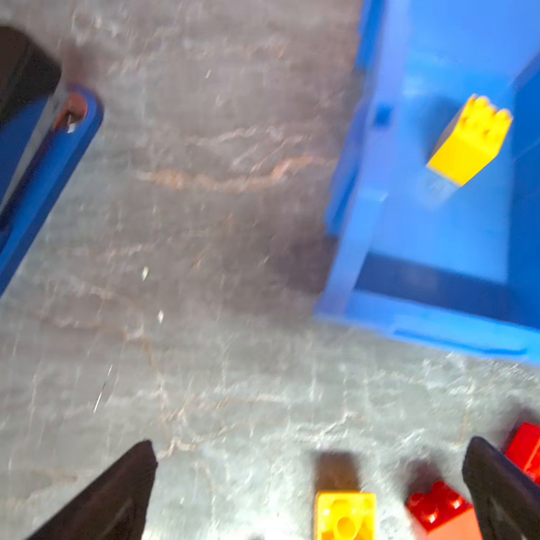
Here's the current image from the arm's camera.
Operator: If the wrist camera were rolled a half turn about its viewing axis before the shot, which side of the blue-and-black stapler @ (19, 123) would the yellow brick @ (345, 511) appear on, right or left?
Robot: left
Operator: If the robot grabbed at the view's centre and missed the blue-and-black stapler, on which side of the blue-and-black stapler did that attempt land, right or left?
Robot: right
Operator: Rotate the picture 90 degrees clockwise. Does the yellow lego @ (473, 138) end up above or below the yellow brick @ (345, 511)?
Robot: below
